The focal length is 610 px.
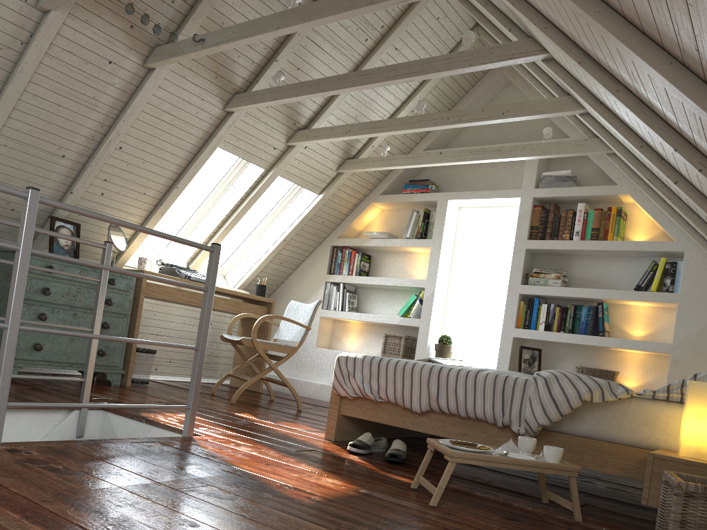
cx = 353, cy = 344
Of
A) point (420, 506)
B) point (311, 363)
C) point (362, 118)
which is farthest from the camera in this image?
point (311, 363)

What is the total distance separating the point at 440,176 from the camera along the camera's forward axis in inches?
203

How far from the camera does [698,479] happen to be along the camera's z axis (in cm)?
183

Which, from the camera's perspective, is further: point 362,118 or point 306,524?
point 362,118

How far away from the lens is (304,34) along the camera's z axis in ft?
12.1

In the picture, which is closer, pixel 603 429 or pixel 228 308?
pixel 603 429

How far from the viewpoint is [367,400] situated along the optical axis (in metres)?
2.95

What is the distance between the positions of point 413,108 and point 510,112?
4.83ft

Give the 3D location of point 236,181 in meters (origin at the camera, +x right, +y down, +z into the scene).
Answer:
(-0.90, -1.25, 4.66)

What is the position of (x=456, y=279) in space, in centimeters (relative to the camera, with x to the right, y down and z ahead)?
(84, -53, 500)

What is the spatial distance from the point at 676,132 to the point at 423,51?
2886 mm

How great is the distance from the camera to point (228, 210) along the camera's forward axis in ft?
15.4

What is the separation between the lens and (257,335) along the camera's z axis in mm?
5263

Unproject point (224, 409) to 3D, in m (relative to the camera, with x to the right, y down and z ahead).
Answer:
(-0.77, 0.40, 3.65)

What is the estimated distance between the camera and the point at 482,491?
2295mm

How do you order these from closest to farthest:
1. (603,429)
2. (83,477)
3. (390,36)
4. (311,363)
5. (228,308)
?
(83,477) → (603,429) → (390,36) → (228,308) → (311,363)

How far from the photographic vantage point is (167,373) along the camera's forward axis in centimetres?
506

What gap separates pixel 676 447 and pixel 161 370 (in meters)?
3.95

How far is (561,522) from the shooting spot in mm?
2001

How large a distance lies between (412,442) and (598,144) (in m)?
2.12

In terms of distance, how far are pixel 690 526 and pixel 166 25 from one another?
337 centimetres

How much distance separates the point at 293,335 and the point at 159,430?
168cm

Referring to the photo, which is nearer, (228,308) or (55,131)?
(55,131)
